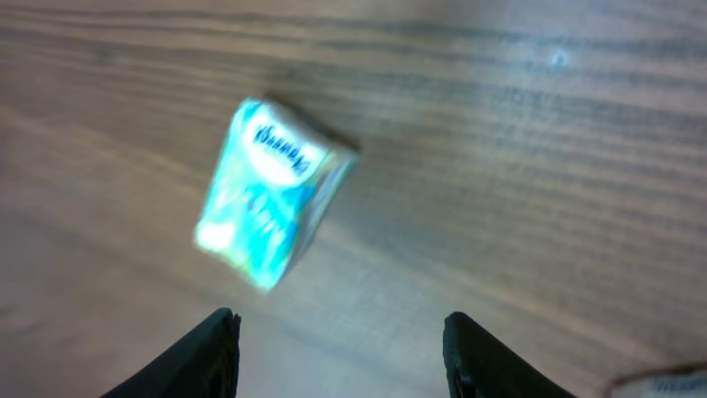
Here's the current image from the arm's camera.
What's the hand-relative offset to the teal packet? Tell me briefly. Approximately 1.1 inches left, 0.8 inches up and 2.7 inches forward.
